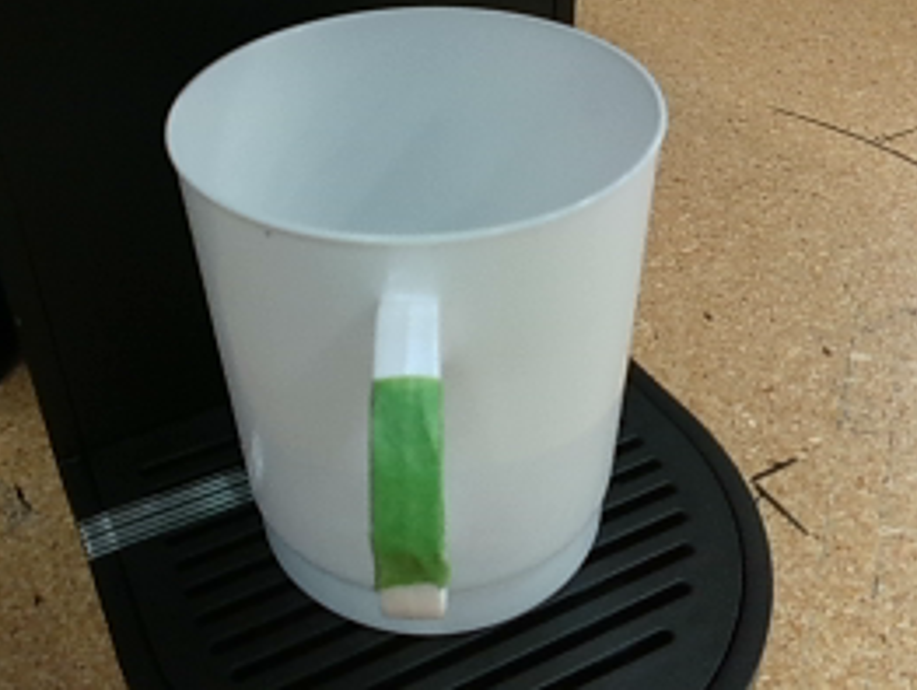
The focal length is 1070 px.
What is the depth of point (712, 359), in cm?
27.9
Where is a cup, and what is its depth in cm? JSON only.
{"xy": [418, 183], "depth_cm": 19.5}
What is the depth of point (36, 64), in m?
0.172
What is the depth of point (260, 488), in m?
0.176
